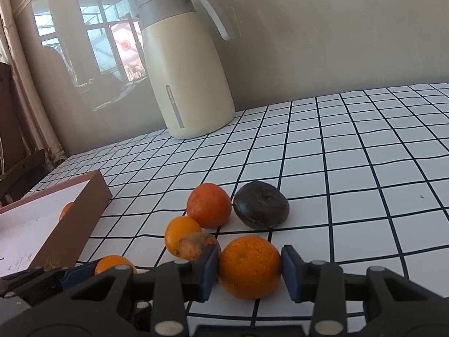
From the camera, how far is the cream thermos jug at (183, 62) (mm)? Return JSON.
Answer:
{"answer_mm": 398}
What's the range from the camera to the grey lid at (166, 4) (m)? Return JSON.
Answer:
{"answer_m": 0.352}
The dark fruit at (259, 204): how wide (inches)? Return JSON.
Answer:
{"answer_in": 1.5}
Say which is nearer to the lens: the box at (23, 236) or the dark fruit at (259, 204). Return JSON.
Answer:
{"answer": "dark fruit"}
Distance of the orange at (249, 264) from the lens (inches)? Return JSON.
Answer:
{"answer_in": 4.9}
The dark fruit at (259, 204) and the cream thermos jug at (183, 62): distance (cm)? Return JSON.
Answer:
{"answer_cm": 31.4}
